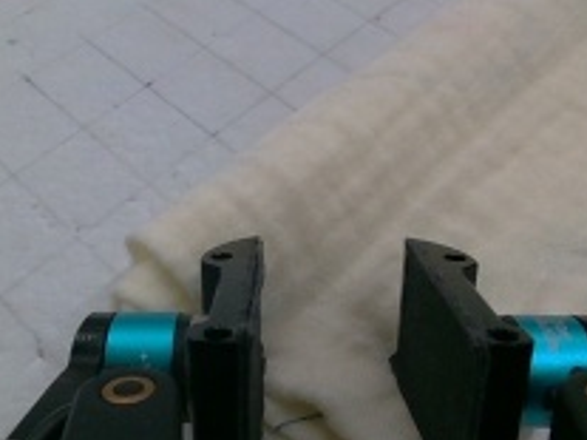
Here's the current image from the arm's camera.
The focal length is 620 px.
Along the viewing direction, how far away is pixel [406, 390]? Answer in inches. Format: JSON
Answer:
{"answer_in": 3.7}
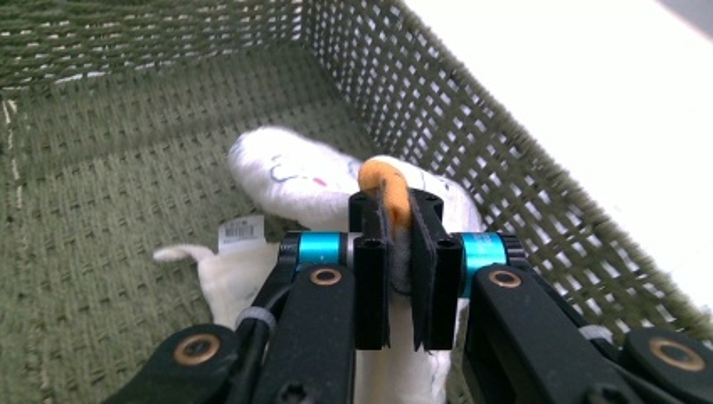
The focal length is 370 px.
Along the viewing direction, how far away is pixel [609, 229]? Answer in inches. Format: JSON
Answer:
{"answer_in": 6.3}
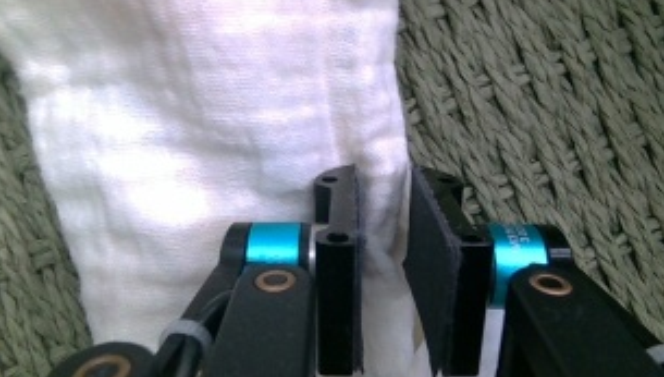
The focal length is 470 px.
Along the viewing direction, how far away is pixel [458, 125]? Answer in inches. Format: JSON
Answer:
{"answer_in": 4.7}
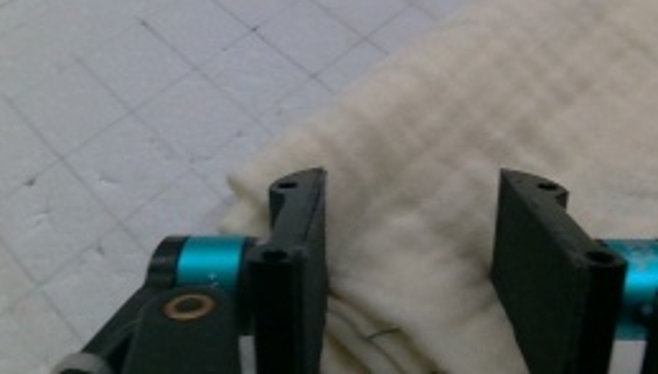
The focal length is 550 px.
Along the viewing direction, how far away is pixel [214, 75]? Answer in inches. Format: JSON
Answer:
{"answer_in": 5.7}
